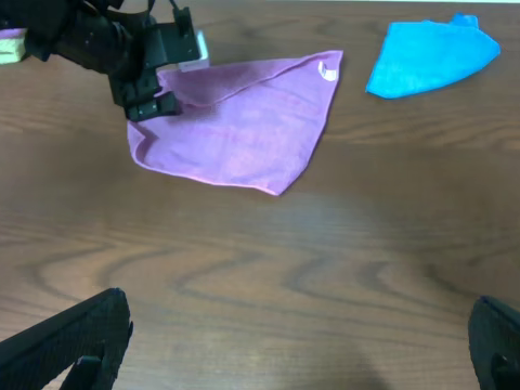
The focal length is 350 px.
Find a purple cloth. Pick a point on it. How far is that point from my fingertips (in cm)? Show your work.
Where the fingertips would meet: at (296, 322), depth ≈ 9.5 cm
Purple cloth: at (238, 141), depth ≈ 52.6 cm
Forward = object depth − fingertip depth = 52.6 − 9.5 = 43.1 cm
Right of the fingertips ≈ -8.7 cm
Down from the fingertips ≈ -11.2 cm
Straight-line distance = √(forward² + right² + down²) = √(43.1² + (-8.7)² + (-11.2)²) = 45.4 cm
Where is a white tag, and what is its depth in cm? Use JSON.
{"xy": [329, 75], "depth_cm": 57.9}
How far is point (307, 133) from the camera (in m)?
0.527
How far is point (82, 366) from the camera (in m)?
0.079
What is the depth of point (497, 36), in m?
0.623
